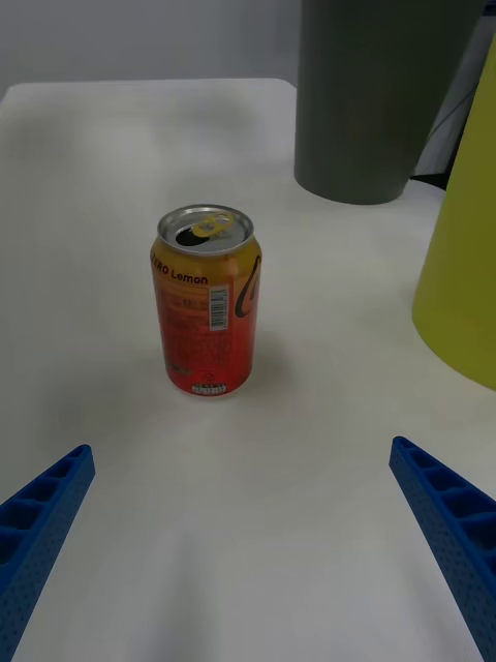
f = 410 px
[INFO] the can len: 12.7cm.
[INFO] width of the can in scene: 6.1cm.
